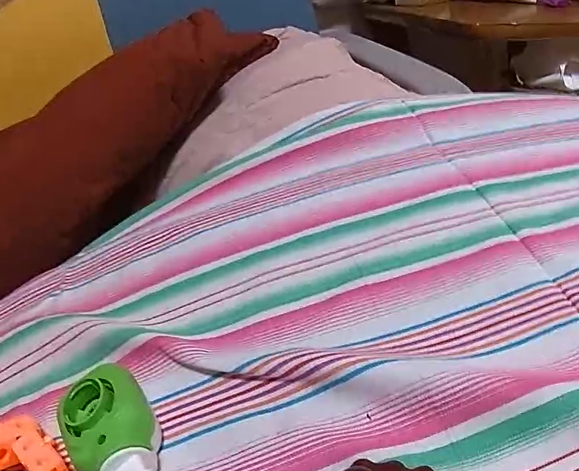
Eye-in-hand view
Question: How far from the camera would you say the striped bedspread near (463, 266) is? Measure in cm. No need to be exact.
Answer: 25 cm

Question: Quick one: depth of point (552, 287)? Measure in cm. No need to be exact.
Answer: 22 cm

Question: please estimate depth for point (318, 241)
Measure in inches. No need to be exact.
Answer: 12 in

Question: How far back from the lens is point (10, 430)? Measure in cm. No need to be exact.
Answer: 21 cm

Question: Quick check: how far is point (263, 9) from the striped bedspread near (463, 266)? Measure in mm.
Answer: 747 mm

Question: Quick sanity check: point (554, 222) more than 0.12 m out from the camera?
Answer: yes

